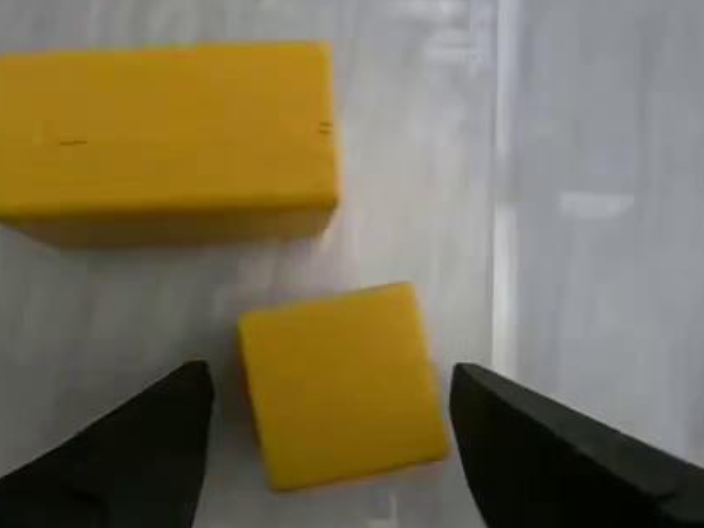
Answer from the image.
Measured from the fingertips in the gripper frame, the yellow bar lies 2.9 centimeters left, 4.8 centimeters up and 0.3 centimeters back.
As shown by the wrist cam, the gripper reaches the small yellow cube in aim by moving up.
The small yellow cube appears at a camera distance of 8.3 centimeters.
